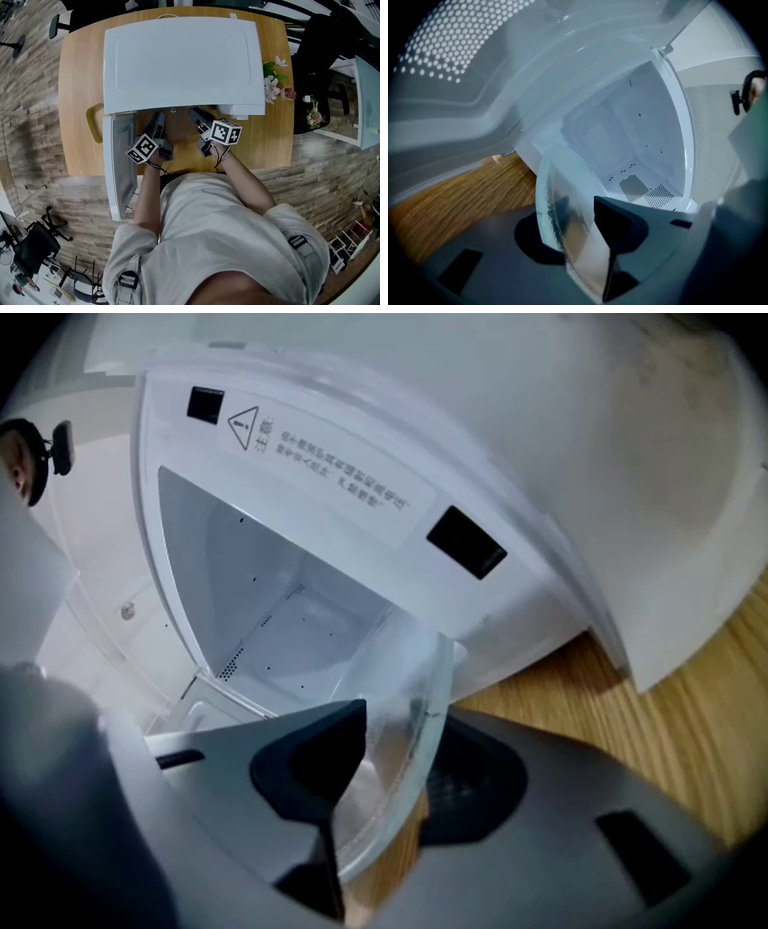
Query: Taking the point at (319,684) as the closer one, how much farther is the point at (359,591)? Report lengths in inches. No need to be exact.
Result: 3
Query: Guess how far the point at (256,568) is from the lens. Report lengths in inches. No need to be exact.
Result: 9
Query: In this picture, how far from the camera is the point at (565,676)? Report lengths in inches. No need to be exact.
Result: 3
